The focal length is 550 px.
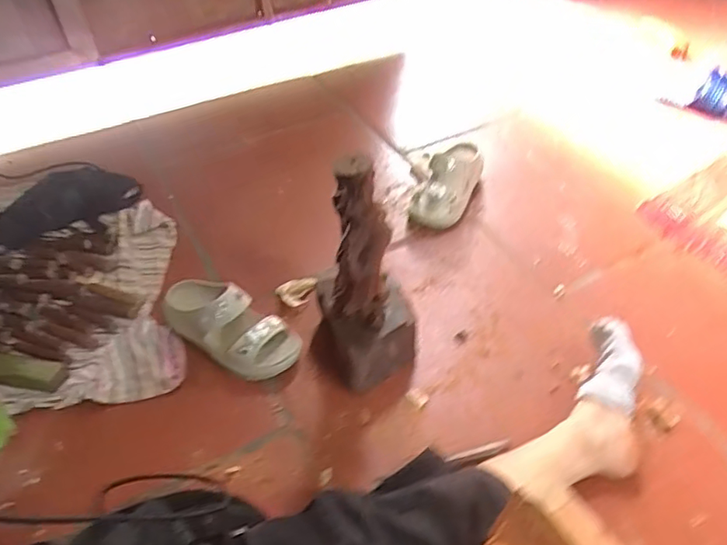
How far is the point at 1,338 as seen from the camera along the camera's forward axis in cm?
89.6

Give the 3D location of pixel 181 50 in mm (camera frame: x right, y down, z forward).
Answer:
(-484, -589, 1457)

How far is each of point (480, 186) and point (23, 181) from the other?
3.122 ft

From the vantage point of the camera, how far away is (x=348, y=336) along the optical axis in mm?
814

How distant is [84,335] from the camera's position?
900 millimetres

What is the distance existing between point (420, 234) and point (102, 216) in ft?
2.072

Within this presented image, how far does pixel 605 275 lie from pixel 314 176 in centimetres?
74.6

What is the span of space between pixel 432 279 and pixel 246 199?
61.9 cm

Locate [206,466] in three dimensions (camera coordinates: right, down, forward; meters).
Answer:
(-0.215, 0.266, 0.749)

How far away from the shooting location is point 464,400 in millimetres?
826

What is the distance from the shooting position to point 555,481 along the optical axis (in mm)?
718

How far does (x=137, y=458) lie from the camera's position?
77.4cm

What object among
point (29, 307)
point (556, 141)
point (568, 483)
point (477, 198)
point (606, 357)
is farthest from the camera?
point (556, 141)

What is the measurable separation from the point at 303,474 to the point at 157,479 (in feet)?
0.624

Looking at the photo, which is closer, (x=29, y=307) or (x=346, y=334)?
(x=346, y=334)

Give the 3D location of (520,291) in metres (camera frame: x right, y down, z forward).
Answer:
(0.284, 0.034, 0.990)

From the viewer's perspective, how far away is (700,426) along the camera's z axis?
2.599ft

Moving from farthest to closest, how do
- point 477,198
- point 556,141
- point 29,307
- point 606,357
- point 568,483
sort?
1. point 556,141
2. point 477,198
3. point 29,307
4. point 606,357
5. point 568,483

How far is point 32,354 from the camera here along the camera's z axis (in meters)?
0.883

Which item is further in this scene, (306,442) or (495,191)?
(495,191)

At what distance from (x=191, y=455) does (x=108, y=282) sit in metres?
0.396

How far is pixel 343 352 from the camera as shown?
824mm
